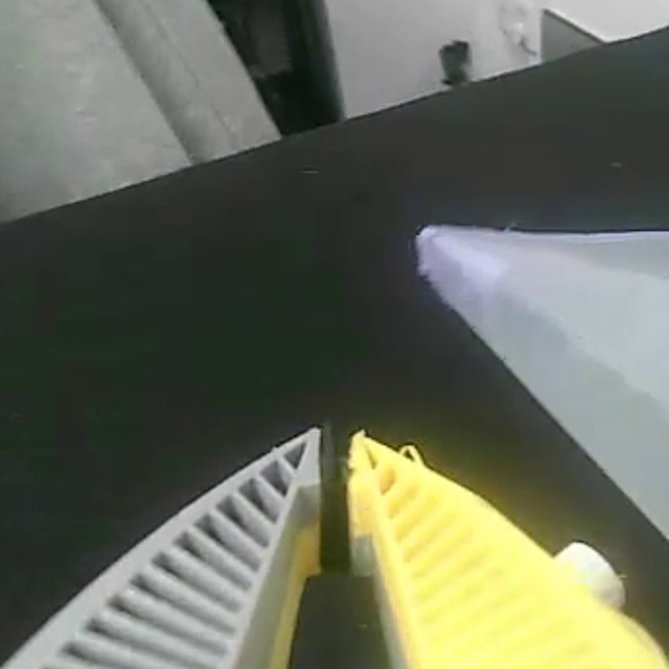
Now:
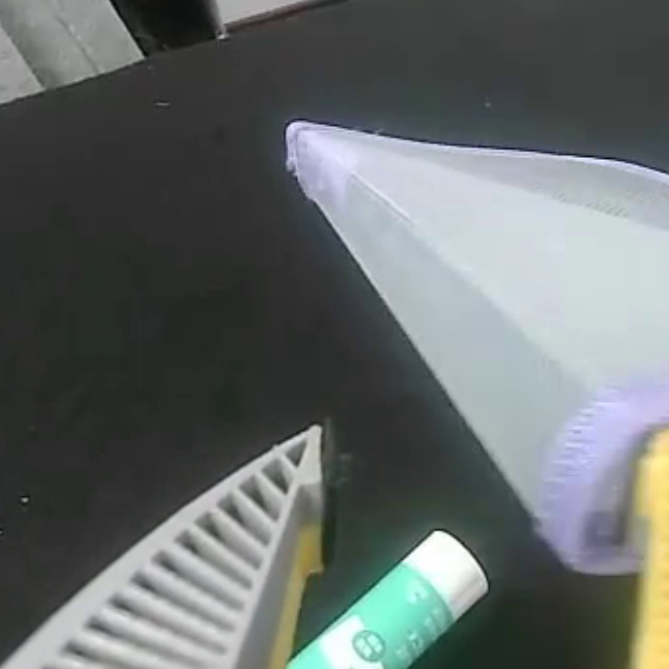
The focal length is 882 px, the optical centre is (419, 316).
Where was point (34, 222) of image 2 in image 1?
[204, 274]
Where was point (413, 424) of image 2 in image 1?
[549, 447]
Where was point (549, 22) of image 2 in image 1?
out of view
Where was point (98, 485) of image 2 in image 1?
hidden
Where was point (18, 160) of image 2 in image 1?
[190, 223]
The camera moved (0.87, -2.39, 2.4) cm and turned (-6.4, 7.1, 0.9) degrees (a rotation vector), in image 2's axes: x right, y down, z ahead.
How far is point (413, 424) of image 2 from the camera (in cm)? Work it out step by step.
In image 1: (549, 447)
Lens distortion: small
Without the rotation = (549, 447) rotated by (6.4, -7.1, -0.9) degrees = (439, 345)
Disparity in y = 345 - 424 = -79 px
Pixels from centre = 345 - 316 = 29 px
Depth = (focal length · move down - pixels from centre · move ahead) / disparity = (882 · (-2.39) - 29 · 2.4) / (-79) = (-2107.98 - 69.6) / (-79) = -2177.58 / (-79) = 27.6 cm
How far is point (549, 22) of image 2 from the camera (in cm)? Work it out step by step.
In image 1: out of view, so can't triangulate
Depth by eye ≈ 45.4 cm
